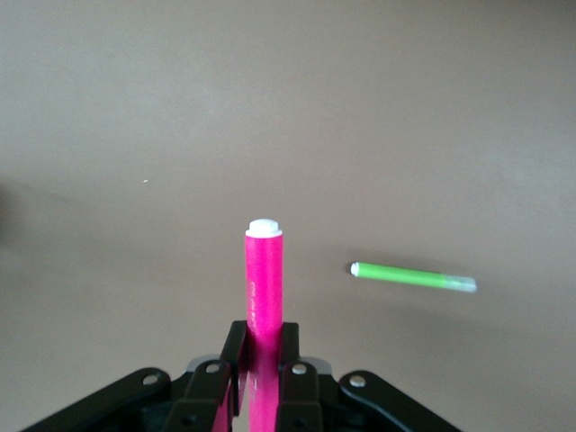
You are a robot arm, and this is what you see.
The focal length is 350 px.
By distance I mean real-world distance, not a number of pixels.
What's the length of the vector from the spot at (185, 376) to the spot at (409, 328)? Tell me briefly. Looks like 324 millimetres.
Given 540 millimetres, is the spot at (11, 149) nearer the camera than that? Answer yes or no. yes
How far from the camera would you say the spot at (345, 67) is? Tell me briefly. 355 millimetres, roughly.
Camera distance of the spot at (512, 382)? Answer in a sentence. That's 392 millimetres.
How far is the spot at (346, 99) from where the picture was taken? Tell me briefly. About 359 millimetres from the camera.
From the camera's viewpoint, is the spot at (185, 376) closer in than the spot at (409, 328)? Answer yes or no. yes
